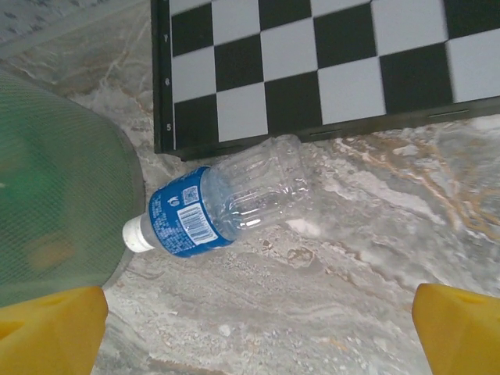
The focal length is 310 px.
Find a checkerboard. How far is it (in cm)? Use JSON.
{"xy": [312, 63], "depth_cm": 21.6}
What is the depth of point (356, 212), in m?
0.235
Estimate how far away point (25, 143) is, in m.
0.190
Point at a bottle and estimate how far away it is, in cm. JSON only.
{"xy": [227, 205], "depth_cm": 20.9}
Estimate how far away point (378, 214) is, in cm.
23.0
